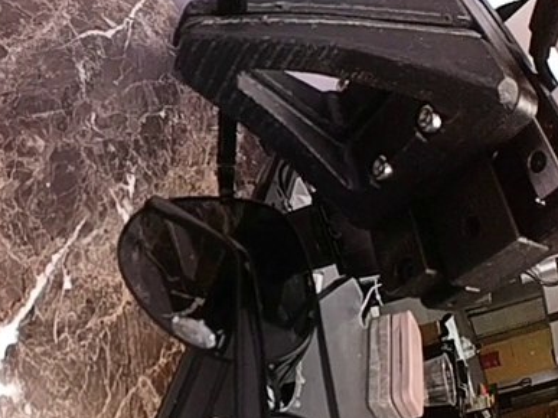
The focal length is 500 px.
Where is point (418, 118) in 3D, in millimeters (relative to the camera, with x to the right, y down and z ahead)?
(36, -23, 123)

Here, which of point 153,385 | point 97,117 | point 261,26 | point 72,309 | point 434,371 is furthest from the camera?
point 434,371

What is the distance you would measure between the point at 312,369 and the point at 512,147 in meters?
0.428

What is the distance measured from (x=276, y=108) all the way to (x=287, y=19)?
0.025 m

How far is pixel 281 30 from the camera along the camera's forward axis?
0.109 meters

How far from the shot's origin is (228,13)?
0.110 meters

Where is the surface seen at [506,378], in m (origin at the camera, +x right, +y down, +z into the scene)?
(2.401, 1.685, 4.568)

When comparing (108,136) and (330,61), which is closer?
(330,61)

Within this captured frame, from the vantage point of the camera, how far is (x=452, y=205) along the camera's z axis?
135 mm

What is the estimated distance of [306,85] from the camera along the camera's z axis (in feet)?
0.482

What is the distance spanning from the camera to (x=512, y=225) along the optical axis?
0.382ft

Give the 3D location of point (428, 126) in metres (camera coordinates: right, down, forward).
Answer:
(0.038, -0.021, 0.121)

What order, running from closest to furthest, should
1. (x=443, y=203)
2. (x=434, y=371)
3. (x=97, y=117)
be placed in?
(x=443, y=203), (x=97, y=117), (x=434, y=371)

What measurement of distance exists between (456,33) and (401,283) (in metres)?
0.071

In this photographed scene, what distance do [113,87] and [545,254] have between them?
1.089 feet

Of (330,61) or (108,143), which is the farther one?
(108,143)

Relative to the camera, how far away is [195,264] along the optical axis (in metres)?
0.148

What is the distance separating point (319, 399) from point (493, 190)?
17.05 inches

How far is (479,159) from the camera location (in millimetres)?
128

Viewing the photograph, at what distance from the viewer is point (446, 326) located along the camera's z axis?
3737 mm

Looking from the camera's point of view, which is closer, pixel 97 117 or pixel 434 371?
pixel 97 117

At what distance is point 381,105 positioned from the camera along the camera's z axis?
0.141 m

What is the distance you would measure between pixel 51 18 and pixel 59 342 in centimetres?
23.5
